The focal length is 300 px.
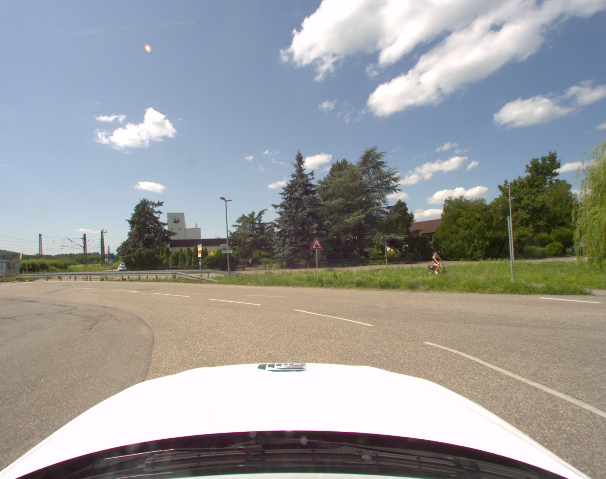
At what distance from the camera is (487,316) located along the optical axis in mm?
7623

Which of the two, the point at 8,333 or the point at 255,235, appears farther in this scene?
the point at 255,235

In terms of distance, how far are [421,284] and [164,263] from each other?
30.9 meters

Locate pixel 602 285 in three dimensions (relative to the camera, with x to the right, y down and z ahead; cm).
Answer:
(1265, 196, 1374)

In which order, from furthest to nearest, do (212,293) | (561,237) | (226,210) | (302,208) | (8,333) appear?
1. (561,237)
2. (302,208)
3. (226,210)
4. (212,293)
5. (8,333)

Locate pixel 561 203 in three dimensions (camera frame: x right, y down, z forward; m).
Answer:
(35.88, -4.86, 45.18)

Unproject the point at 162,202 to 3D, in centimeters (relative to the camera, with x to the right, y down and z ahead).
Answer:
(-2047, -523, 4132)

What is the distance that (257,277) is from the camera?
19119mm

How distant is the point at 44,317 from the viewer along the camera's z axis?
7974 millimetres

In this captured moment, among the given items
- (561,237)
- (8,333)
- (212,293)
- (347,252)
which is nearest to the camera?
(8,333)

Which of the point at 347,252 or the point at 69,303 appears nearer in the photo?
the point at 69,303

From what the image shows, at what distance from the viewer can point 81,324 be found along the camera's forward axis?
23.3ft

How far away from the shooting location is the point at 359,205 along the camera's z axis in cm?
4584

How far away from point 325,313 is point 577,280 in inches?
531

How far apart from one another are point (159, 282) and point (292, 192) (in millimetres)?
21012

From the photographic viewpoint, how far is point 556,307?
8.97m

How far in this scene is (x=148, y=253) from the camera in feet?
113

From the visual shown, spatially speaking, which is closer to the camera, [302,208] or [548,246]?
[302,208]

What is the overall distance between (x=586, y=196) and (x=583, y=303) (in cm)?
1708

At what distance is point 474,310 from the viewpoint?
27.7ft

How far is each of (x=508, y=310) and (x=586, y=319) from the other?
153 cm

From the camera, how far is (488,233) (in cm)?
3982

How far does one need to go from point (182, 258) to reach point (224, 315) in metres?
29.9
